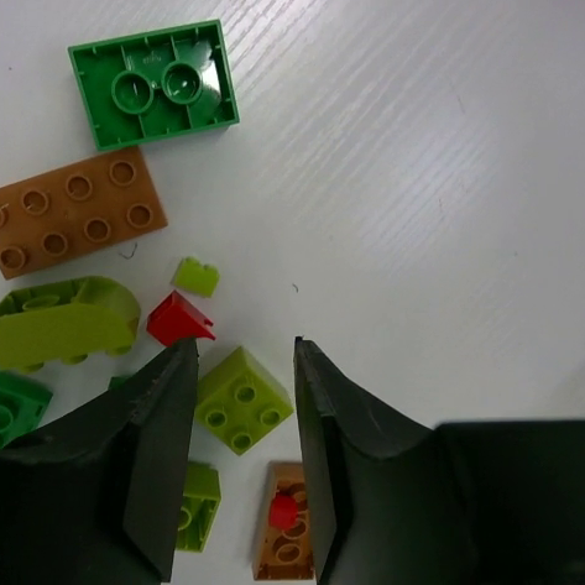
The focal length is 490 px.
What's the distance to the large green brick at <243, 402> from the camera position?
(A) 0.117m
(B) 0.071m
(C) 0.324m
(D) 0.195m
D
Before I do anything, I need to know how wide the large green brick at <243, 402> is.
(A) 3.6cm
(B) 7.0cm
A
